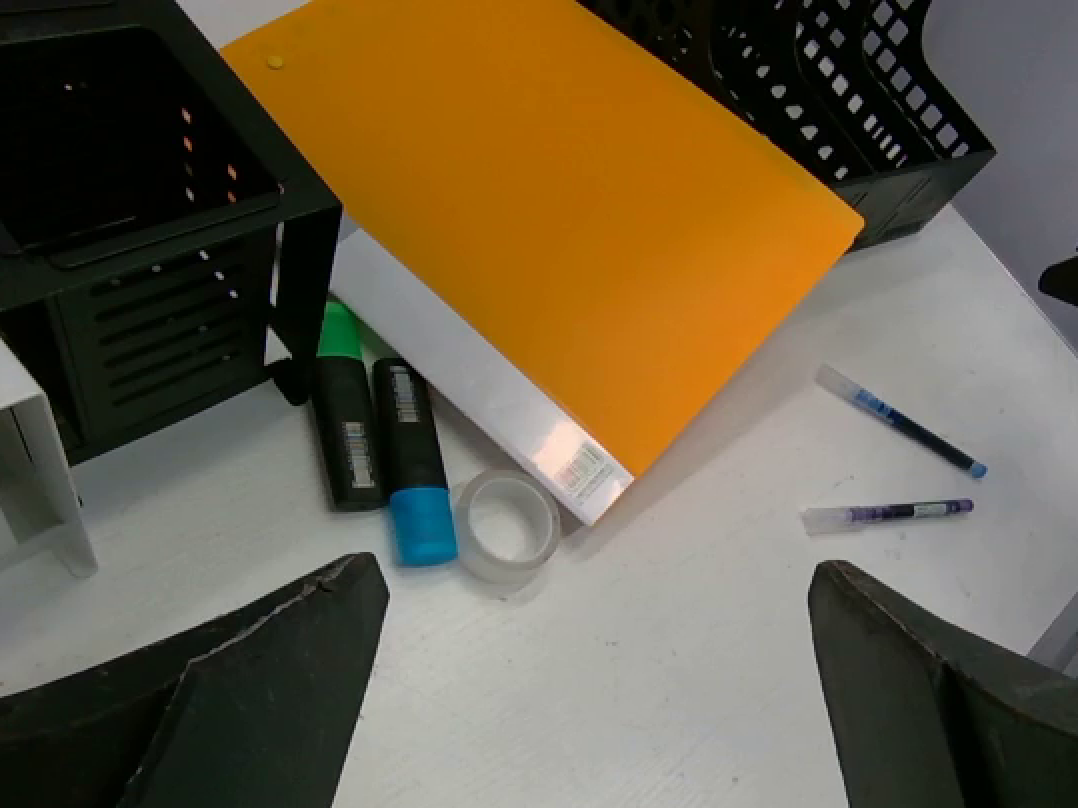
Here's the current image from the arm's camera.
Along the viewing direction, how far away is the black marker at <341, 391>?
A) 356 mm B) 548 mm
A
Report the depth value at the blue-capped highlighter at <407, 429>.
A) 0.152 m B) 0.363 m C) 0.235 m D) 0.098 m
B
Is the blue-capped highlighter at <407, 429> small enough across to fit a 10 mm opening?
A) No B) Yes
A
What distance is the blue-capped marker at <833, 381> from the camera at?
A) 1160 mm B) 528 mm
B
